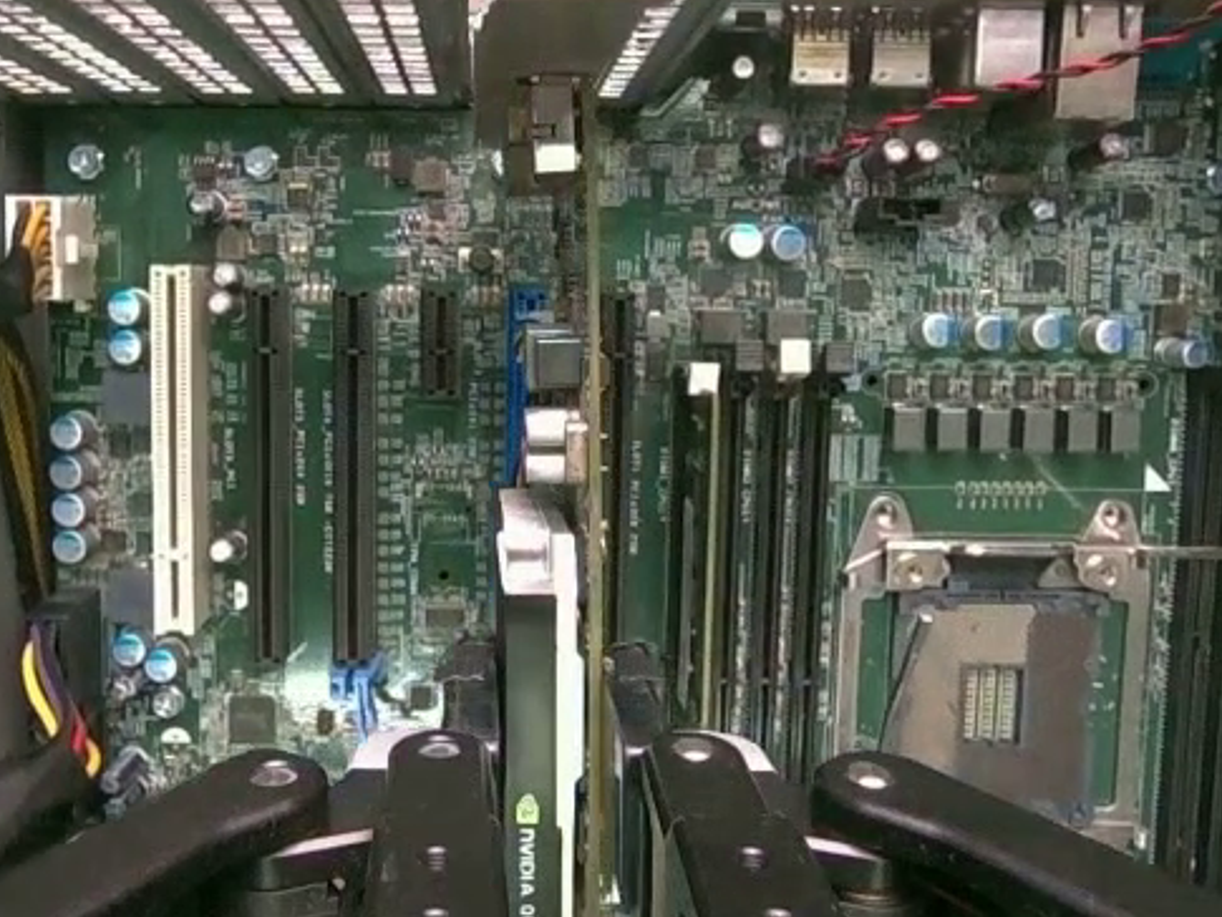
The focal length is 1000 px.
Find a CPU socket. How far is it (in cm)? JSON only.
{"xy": [996, 676], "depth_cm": 24.4}
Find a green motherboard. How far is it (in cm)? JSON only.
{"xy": [364, 212], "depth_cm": 23.8}
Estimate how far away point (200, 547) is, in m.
0.234
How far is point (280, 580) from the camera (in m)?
0.242
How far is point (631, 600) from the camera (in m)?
0.242
